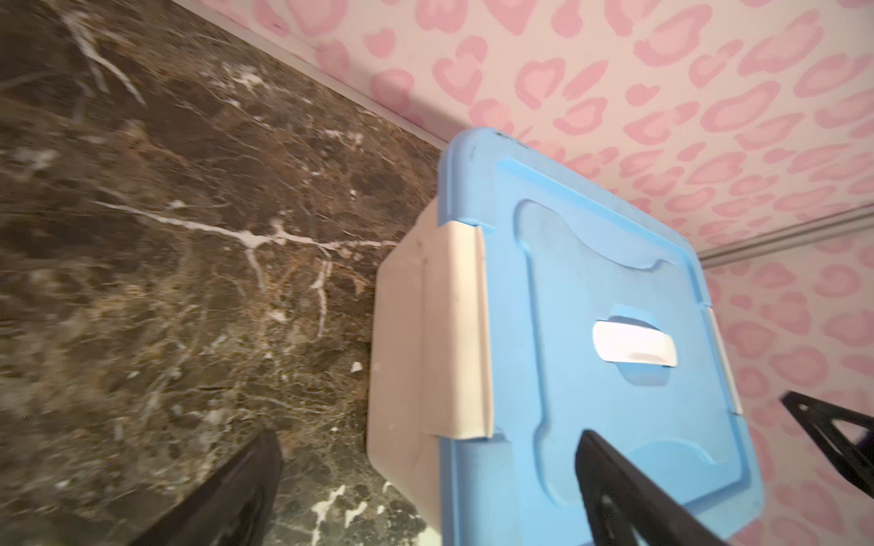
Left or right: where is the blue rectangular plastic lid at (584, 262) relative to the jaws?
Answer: Right
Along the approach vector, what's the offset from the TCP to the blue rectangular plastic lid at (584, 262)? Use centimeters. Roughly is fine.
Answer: 13 centimeters
